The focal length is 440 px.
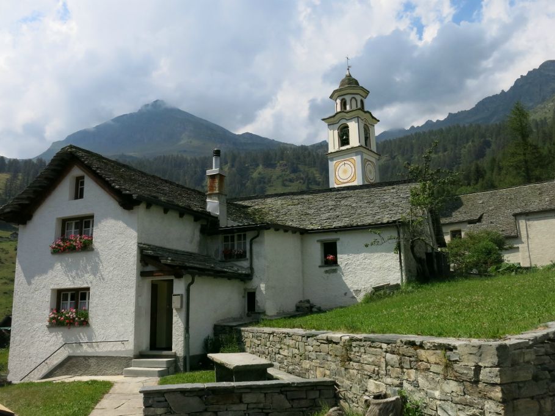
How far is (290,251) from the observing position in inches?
762

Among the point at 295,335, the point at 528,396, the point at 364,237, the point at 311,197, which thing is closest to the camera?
the point at 528,396

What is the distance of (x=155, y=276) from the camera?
1431cm

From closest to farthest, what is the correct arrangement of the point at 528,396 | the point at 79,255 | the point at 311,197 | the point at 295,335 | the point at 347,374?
the point at 528,396 < the point at 347,374 < the point at 295,335 < the point at 79,255 < the point at 311,197

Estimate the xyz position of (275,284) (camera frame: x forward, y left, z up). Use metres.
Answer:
(17.91, 0.08, -3.14)

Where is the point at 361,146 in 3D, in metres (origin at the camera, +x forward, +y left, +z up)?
(37.72, -7.25, 5.33)

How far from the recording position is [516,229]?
36433 mm

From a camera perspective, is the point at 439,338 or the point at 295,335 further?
the point at 295,335

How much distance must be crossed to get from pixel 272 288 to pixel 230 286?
1.98 metres

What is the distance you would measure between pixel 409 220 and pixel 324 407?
12046 millimetres

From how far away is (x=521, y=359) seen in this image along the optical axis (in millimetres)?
5591

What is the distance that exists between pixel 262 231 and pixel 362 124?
24190mm

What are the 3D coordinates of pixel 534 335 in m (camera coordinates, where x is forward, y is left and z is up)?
(5.94, -3.47, -1.73)

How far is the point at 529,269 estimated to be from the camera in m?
22.0

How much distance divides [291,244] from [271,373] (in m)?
9.78

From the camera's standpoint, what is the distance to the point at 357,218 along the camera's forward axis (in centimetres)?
1983

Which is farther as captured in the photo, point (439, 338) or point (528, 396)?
point (439, 338)

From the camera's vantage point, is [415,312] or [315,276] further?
[315,276]

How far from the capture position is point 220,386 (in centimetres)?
821

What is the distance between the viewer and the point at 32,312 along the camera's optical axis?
15.9 metres

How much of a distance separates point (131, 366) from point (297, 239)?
30.2 ft

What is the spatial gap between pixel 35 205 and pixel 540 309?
54.9 feet

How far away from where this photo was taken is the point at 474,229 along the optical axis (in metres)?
38.9
